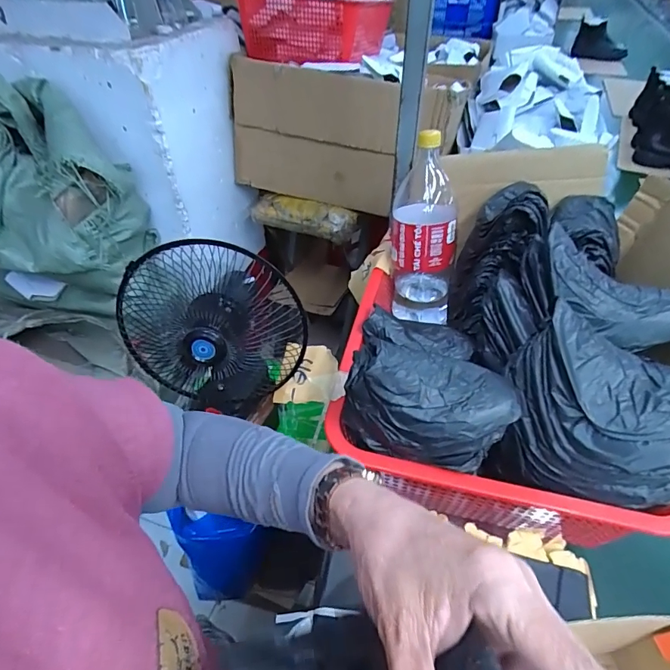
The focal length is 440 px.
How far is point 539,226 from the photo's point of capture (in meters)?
0.514

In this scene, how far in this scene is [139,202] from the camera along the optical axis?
1127mm

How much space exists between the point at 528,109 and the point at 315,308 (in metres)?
0.838

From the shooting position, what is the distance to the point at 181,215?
1165 mm

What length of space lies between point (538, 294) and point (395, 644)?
0.412 meters

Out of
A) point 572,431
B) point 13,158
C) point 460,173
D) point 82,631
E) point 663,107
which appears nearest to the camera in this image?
point 82,631

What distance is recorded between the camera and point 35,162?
3.148 ft

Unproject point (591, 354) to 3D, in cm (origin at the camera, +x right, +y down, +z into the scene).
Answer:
(23.1, 1.7, 39.3)

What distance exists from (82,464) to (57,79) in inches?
43.81

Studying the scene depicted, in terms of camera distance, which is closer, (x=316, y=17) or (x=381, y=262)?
(x=381, y=262)

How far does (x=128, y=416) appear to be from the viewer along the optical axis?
0.280 meters

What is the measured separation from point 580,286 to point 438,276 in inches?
11.49

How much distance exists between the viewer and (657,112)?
140.7cm

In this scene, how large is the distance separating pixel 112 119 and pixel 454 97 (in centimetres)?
81.7

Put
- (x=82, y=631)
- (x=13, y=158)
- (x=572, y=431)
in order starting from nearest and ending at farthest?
1. (x=82, y=631)
2. (x=572, y=431)
3. (x=13, y=158)

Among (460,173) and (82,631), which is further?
(460,173)

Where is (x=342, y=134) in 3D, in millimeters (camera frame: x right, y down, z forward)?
(21, -529, 1150)

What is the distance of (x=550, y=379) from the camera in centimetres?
40.4

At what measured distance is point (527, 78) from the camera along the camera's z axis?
1211 mm

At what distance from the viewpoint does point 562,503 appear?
1.334 ft

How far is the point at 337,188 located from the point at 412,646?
1183 millimetres

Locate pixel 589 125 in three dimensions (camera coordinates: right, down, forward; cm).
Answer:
(66.7, -55.0, 114.5)
